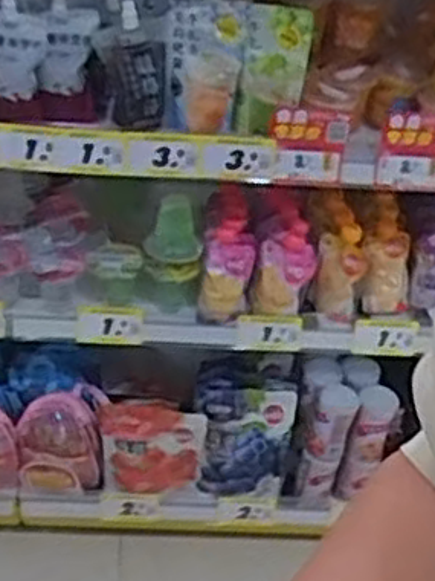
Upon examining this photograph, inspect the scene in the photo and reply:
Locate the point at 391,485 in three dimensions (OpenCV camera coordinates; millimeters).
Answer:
(78, 88, 430)

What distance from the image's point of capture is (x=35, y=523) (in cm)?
166.5

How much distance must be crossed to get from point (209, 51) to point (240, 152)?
13.7cm

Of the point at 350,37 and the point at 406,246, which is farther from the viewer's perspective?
the point at 406,246

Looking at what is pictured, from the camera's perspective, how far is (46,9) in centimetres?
121.0

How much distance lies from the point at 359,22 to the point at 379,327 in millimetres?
454

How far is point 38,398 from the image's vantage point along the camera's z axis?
5.179 ft

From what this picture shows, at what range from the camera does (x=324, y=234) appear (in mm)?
1489

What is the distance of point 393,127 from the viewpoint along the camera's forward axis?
1.272m

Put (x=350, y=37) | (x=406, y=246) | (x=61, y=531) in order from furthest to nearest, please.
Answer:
1. (x=61, y=531)
2. (x=406, y=246)
3. (x=350, y=37)

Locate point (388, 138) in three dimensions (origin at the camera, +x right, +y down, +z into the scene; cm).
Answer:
(22.7, -20.2, 128.0)

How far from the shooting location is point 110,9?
4.091 feet

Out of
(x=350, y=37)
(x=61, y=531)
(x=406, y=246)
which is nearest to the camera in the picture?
(x=350, y=37)

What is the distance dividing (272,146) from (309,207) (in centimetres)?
22.7

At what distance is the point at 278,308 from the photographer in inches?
56.58

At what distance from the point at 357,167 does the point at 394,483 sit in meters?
0.911

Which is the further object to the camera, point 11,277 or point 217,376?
point 217,376

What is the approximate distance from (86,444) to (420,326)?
577 millimetres

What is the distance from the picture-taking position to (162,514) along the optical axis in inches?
63.85

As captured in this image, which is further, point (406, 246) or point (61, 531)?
point (61, 531)

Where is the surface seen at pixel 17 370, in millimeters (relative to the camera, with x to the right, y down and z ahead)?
(-341, 137, 1595)

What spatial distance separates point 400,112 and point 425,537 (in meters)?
0.940

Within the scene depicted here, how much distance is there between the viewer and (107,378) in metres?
1.735
